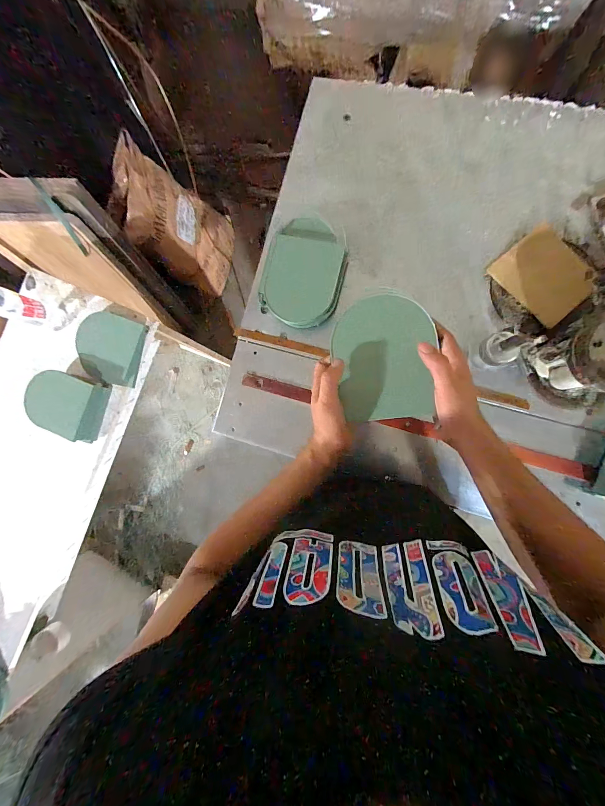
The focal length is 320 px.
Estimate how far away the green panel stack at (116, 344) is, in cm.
82.0
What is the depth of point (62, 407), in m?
0.775
